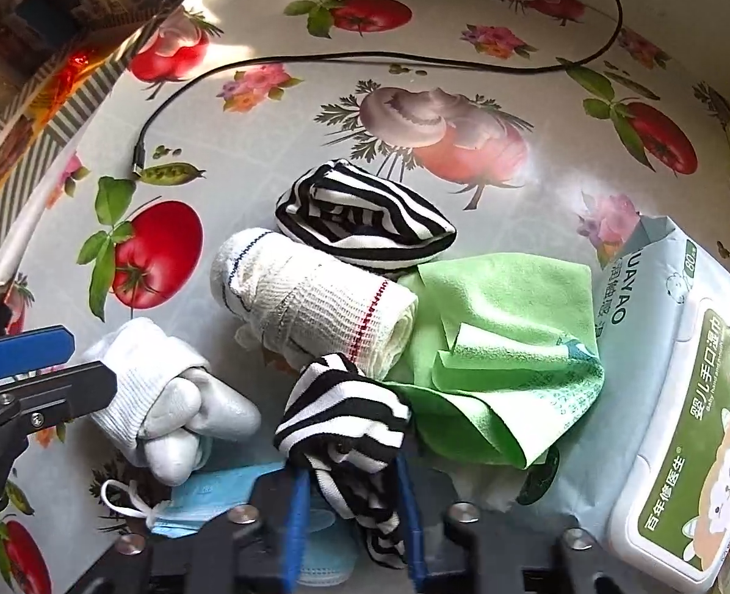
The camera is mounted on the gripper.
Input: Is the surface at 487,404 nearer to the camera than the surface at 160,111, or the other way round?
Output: surface at 487,404
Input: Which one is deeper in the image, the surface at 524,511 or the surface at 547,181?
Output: surface at 547,181
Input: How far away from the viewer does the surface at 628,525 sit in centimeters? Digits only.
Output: 7.0
